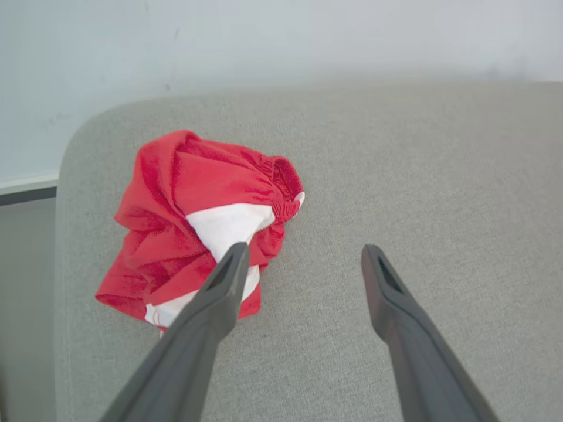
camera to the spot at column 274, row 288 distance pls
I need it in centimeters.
26

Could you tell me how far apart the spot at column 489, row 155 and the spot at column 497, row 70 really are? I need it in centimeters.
34

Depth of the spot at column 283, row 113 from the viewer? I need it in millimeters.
371

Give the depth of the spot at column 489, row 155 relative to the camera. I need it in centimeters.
33

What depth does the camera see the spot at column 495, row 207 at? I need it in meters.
0.30

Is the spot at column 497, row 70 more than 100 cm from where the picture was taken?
nope

